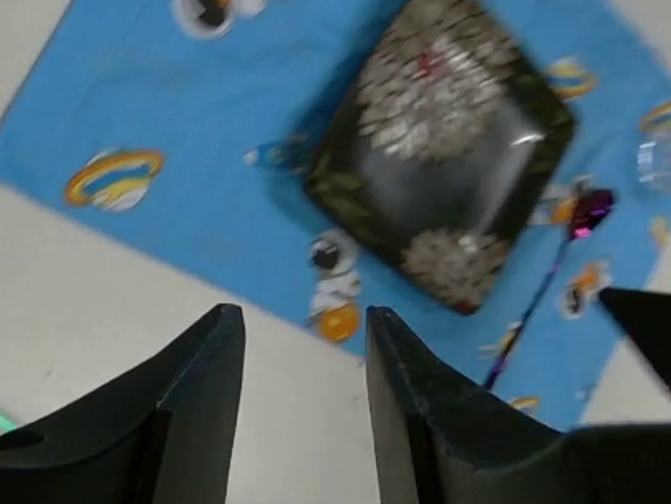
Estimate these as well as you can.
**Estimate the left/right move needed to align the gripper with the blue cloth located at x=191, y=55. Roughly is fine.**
From here, 7 cm left.

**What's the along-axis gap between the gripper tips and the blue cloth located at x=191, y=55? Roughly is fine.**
Approx. 26 cm.

